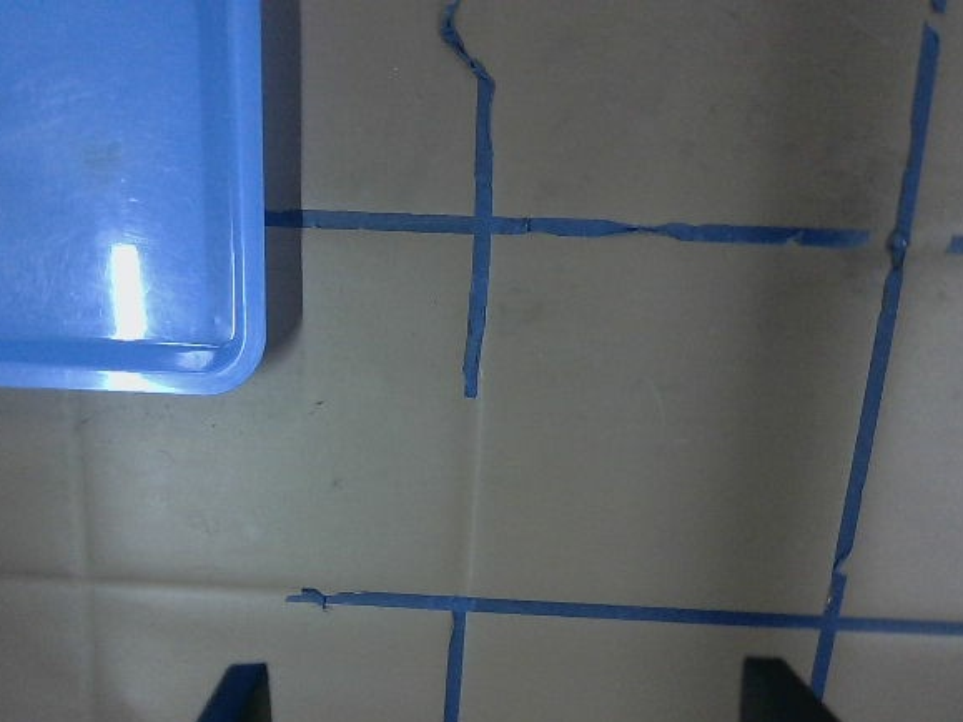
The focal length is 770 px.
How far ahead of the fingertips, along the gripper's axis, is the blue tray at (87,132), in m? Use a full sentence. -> The remaining forward travel before the fingers are even with the blue tray at (87,132) is 0.292 m.
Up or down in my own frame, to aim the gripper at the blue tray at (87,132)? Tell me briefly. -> Move up.
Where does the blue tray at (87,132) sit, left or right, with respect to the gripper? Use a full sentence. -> With respect to the fingers, the blue tray at (87,132) is located on the left.
